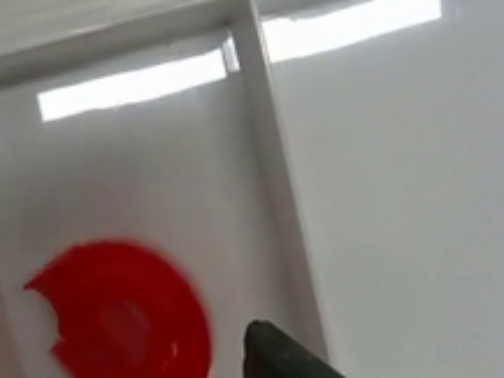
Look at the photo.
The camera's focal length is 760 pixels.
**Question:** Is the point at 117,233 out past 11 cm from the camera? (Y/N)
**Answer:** Y

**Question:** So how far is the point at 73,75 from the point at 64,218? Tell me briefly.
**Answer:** Around 3.9 cm.

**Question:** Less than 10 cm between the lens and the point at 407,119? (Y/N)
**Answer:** N

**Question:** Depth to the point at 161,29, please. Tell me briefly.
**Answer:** Maybe 19.9 cm.

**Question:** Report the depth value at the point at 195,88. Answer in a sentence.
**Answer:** It's about 20.5 cm away.

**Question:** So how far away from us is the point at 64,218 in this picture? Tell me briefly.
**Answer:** About 20.1 cm from the camera.

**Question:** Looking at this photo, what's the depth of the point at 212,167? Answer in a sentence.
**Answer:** The depth is 20.7 cm.

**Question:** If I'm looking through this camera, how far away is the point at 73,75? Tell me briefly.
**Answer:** 19.9 cm or so.

